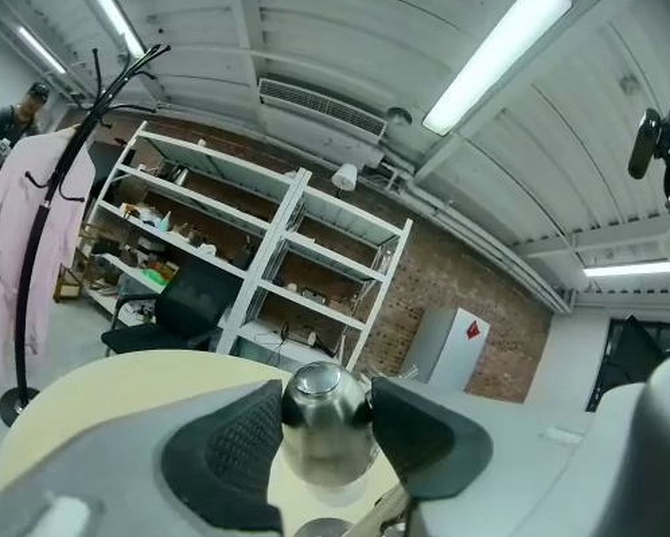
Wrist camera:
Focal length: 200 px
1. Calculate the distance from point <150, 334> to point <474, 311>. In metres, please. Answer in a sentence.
Measured in 3D, the distance from point <150, 334> to point <474, 311> is 3.28 meters.
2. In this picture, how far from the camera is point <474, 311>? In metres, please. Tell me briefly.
Along the camera's viewing axis, point <474, 311> is 2.37 meters out.
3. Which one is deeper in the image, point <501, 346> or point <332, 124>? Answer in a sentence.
Of point <332, 124> and point <501, 346>, the one sitting further away is point <501, 346>.
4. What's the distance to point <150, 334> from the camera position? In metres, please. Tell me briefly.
The distance between the lens and point <150, 334> is 0.88 meters.
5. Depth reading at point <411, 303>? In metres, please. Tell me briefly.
Point <411, 303> is at a depth of 2.26 meters.
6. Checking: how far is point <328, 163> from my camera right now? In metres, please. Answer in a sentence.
In this image, the depth of point <328, 163> is roughly 2.13 meters.
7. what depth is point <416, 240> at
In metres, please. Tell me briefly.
Judging by eye, point <416, 240> is 2.34 meters from the camera.
